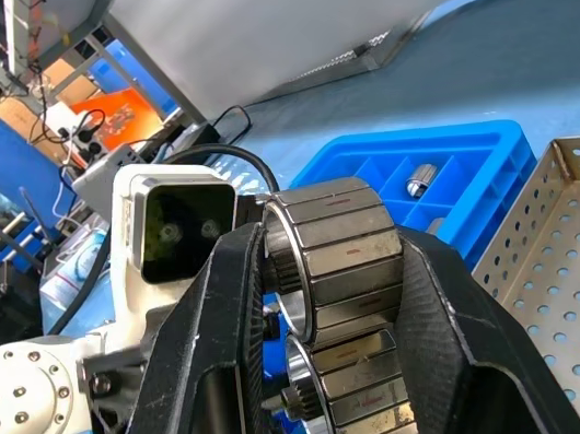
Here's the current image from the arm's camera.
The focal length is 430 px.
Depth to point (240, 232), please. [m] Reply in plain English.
Looking through the camera, point (240, 232) is about 0.08 m away.
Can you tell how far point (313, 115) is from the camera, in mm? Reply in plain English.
Point (313, 115) has a depth from the camera of 773 mm.
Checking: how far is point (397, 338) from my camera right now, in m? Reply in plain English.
Point (397, 338) lies at roughly 0.09 m from the camera.
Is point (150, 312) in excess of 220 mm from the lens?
No.
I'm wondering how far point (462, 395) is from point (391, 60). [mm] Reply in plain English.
The segment joining point (391, 60) and point (462, 395) has a length of 729 mm.
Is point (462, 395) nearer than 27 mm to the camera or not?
No.
